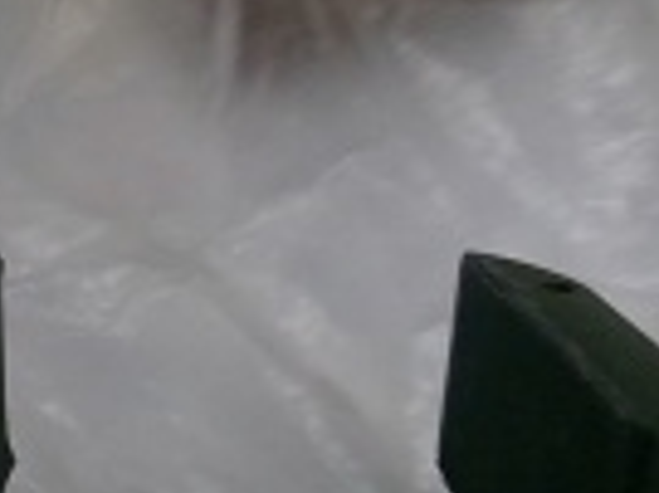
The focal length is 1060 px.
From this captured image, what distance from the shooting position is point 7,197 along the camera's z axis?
0.18 meters

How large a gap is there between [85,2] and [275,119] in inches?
1.68

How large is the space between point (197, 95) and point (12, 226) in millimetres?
40

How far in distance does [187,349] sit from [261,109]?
4.7cm

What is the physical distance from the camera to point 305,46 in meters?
0.20

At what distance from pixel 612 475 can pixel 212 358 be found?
9.4 cm

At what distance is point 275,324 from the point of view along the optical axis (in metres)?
0.17

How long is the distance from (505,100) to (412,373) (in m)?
0.06

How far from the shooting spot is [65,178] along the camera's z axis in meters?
0.18

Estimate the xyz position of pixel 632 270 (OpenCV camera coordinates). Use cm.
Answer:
(4.8, 0.4, 18.5)

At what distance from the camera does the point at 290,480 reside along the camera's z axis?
15.7 centimetres

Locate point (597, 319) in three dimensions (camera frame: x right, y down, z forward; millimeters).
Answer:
(21, 6, 92)

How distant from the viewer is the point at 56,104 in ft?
0.61

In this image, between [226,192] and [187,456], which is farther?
[226,192]

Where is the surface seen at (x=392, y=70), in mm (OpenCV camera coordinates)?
(10, -31, 196)

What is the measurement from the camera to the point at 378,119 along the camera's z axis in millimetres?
191

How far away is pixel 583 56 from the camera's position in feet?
0.67

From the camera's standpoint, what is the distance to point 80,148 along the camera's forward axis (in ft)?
0.60

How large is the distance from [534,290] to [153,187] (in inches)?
3.77
